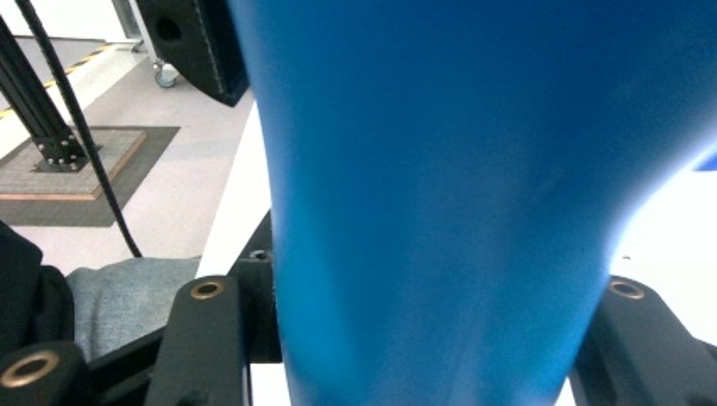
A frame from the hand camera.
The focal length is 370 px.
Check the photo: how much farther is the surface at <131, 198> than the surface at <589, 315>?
117.0 cm, approximately.
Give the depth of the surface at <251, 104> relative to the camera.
175.1 cm, roughly.
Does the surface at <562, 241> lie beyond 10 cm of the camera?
No.
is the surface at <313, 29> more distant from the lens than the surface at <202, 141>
No.
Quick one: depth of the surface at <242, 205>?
25.6 cm.
